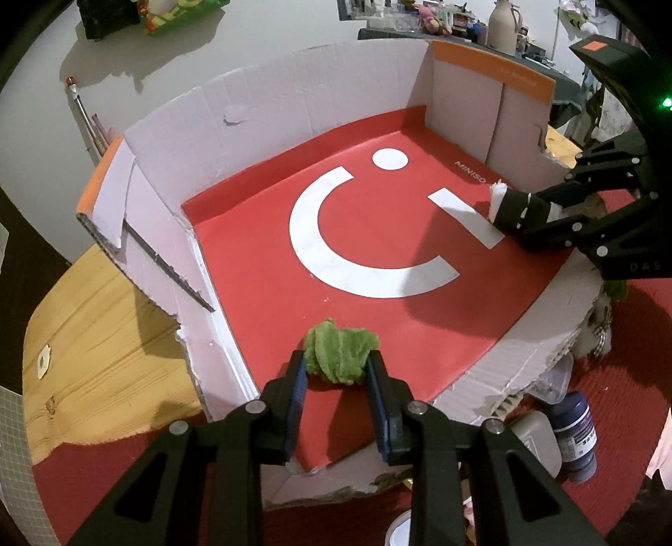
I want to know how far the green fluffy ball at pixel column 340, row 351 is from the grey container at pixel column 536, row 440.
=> My estimate is 0.114m.
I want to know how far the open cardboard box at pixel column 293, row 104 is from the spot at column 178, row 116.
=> My estimate is 0.090m.
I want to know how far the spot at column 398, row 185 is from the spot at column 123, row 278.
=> My estimate is 0.272m.
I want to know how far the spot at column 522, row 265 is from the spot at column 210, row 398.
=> My estimate is 0.197m.
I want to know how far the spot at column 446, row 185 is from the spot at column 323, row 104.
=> My estimate is 0.124m.
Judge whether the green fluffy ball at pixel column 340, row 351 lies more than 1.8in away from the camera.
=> yes
